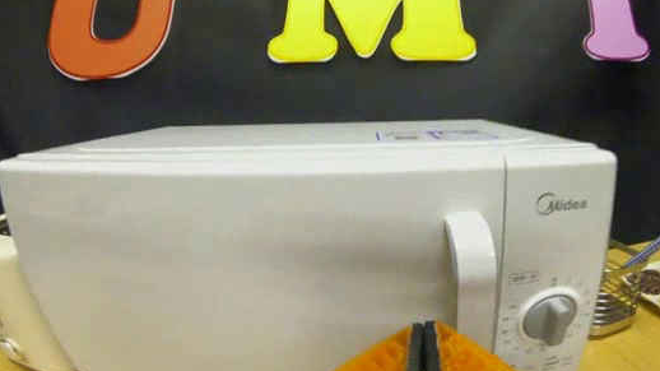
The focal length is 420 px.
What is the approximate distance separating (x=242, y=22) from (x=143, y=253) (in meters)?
0.55

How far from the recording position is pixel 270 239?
0.20m

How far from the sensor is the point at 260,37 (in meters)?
0.63

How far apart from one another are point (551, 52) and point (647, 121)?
26.2 centimetres

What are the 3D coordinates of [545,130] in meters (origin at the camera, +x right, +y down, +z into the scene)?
(0.369, -0.104, 0.623)

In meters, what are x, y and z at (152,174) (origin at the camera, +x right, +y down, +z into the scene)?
(-0.091, -0.004, 0.194)

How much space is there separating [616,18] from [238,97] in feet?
2.31

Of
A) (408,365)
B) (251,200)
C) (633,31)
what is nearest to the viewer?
(408,365)

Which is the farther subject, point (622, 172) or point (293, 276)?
point (622, 172)

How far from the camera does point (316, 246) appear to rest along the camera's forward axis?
196 mm

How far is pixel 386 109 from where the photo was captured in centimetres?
65.0

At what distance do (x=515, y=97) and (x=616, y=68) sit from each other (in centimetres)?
22.9

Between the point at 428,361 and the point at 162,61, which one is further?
the point at 162,61

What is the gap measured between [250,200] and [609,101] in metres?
0.70

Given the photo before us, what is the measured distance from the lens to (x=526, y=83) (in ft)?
2.01

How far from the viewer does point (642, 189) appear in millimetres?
620

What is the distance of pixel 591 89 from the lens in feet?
1.97

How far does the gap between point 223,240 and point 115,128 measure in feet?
1.90

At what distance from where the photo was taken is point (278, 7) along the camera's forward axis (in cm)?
62.1

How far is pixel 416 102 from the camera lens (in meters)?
0.65

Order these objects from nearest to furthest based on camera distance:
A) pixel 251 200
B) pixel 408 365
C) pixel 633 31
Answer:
pixel 408 365
pixel 251 200
pixel 633 31

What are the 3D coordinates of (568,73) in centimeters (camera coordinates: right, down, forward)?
(41.4, -22.2, 60.0)

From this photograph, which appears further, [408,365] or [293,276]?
[293,276]
